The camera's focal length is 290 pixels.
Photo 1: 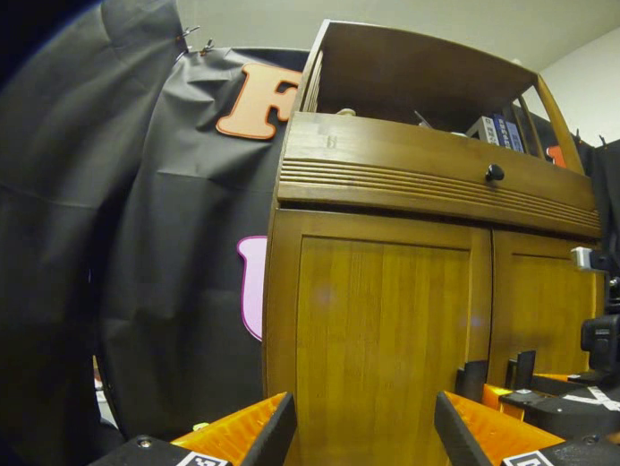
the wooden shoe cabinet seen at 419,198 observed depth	31.2 centimeters
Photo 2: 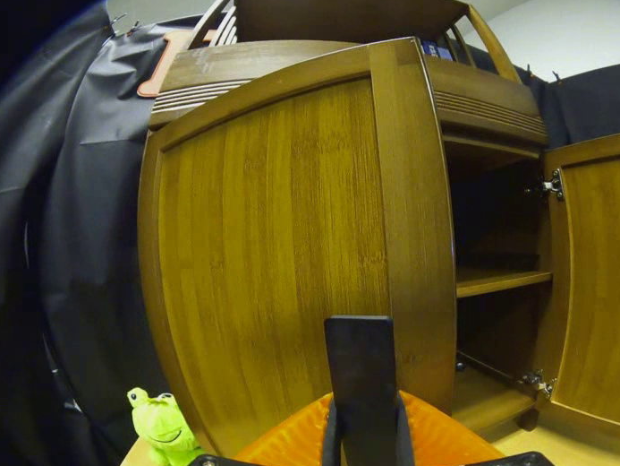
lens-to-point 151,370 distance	55.2 centimeters
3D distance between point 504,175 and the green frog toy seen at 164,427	71.7 centimeters
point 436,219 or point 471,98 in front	Point 436,219
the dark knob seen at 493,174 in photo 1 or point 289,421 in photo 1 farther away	The dark knob seen at 493,174 in photo 1
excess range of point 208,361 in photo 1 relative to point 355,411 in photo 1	33.6 centimeters
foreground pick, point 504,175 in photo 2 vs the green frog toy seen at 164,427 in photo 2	The green frog toy seen at 164,427 in photo 2
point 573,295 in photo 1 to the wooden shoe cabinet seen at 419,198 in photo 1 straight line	31.8 centimeters
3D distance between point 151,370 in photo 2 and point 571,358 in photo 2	86.4 centimeters
